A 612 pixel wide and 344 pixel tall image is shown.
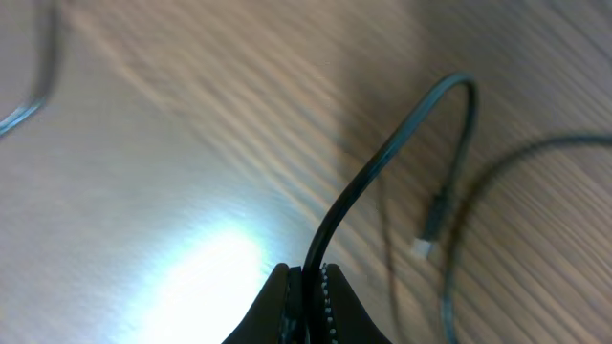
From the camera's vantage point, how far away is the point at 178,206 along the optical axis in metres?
0.198

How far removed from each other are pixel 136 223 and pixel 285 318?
0.545 ft

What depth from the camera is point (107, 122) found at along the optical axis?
19.8 cm

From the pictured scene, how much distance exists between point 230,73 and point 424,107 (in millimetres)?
123

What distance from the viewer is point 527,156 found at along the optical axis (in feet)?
0.637

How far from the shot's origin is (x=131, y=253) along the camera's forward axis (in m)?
0.200

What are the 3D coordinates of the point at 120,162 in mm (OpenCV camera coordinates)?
(-121, -6, 198)

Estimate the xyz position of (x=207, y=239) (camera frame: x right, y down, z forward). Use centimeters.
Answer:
(-6.5, 4.3, 19.8)

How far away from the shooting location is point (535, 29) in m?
0.192

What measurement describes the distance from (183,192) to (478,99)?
0.641ft

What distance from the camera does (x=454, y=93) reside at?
0.635 feet

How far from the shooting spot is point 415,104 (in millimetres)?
194

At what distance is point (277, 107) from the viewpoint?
195 millimetres

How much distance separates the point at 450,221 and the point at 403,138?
0.061m

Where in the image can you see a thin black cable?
[383,163]
